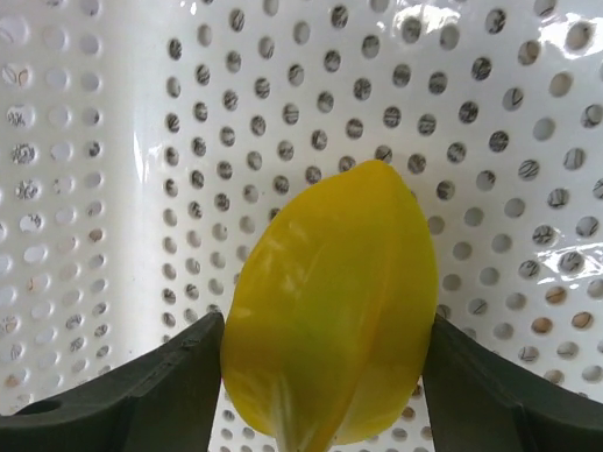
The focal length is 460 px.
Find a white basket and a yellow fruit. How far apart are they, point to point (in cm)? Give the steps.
White basket: pixel (142, 118), depth ≈ 16.0 cm
Yellow fruit: pixel (331, 319), depth ≈ 11.0 cm
Offset across the image ≈ 9.2 cm
Depth offset = 16.0 − 11.0 = 5.0 cm
Total distance = √(offset across the image² + depth offset²) = √(9.2² + 5.0²) = 10.5 cm
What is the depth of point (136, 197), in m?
0.17
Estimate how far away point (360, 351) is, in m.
0.11
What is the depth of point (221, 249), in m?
0.17
